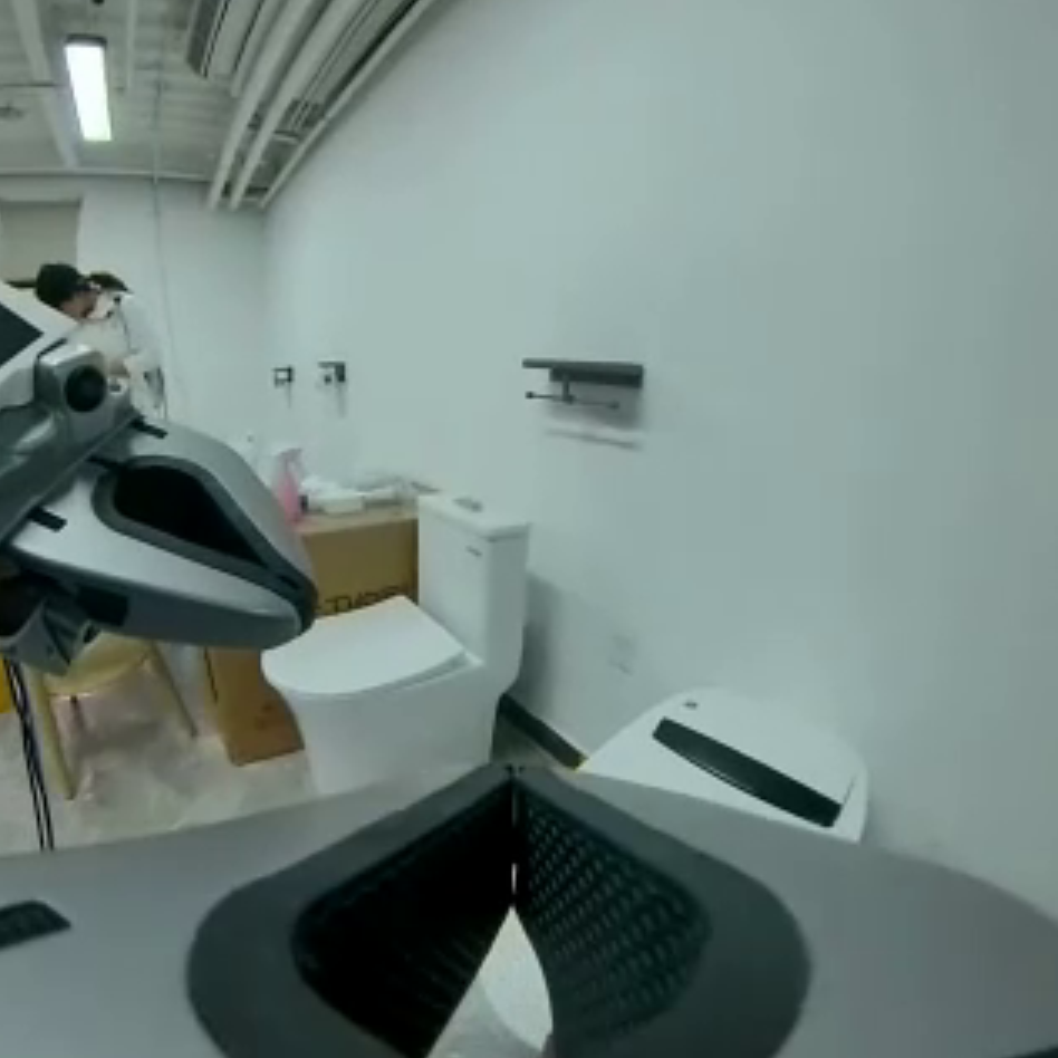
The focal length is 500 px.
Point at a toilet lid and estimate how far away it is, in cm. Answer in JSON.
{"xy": [373, 647], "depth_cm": 117.2}
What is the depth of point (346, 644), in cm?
117.7
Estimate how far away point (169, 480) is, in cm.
18.5
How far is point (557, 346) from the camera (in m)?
1.245
